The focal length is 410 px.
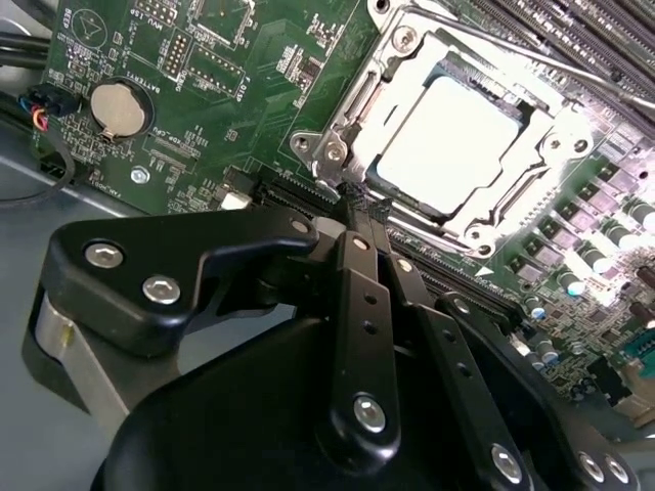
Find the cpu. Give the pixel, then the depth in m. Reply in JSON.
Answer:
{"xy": [441, 131], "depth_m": 0.148}

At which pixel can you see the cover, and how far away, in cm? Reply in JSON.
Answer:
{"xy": [540, 154], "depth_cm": 15.4}

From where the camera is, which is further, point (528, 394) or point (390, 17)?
point (390, 17)

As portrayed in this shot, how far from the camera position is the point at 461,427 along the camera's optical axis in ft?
0.224

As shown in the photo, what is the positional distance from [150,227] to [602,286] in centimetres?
20.0

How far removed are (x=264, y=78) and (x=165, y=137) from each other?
4.7 cm

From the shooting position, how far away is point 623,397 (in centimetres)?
19.5

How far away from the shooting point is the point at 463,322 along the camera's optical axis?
4.29 inches

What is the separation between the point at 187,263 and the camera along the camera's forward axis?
81 mm

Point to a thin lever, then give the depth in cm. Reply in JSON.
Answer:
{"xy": [574, 75], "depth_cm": 14.3}

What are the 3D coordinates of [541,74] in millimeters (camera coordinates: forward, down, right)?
(143, -60, 77)

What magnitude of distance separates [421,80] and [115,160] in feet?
0.410

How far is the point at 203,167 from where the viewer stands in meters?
0.167

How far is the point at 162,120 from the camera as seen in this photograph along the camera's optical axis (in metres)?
0.158

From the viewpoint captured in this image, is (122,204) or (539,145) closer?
(539,145)

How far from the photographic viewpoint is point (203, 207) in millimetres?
177

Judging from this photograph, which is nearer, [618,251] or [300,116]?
[300,116]

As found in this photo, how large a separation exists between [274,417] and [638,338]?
220 mm

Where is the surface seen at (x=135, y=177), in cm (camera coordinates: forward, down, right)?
(16.8, -2.7, -7.9)

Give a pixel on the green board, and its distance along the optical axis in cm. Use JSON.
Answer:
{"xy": [246, 83], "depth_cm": 15.0}

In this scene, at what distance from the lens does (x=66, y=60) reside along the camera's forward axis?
0.148 m
